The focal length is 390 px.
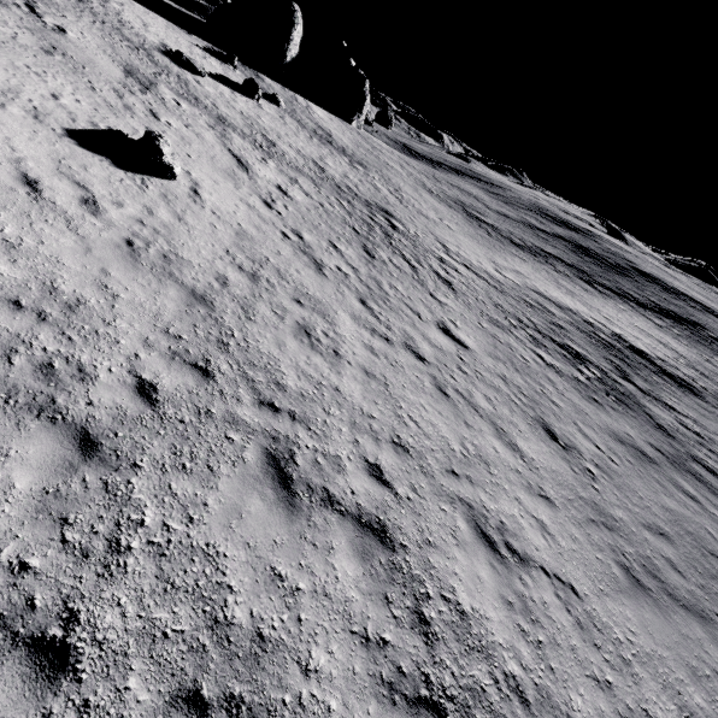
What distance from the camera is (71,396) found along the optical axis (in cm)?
535

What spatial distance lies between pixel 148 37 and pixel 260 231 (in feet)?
68.9

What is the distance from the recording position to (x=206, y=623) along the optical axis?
4.31 meters

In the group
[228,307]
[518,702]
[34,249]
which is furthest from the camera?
[228,307]

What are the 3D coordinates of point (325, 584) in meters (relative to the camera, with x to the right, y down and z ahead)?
(-0.44, 3.03, 5.26)

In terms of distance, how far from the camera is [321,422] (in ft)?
24.6

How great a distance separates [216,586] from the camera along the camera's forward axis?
4606 millimetres

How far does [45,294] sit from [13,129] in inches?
237

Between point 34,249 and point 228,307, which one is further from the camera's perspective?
point 228,307

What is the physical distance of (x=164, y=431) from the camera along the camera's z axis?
568cm

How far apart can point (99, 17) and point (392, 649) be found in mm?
30190

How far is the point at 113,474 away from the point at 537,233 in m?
55.9

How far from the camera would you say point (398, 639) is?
5197 mm

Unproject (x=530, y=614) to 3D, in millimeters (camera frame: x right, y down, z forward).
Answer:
(2883, 4277, 6475)

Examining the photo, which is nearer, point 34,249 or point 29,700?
point 29,700

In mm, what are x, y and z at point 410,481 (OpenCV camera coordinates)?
(1002, 2358, 7492)

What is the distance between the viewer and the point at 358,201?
920 inches

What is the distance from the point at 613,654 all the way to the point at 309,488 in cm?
604

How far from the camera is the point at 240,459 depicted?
599 cm

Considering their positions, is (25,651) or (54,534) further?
(54,534)

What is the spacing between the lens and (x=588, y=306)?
3042 centimetres

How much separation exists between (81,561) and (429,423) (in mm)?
6893

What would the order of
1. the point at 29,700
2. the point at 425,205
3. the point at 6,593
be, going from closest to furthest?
the point at 29,700 → the point at 6,593 → the point at 425,205
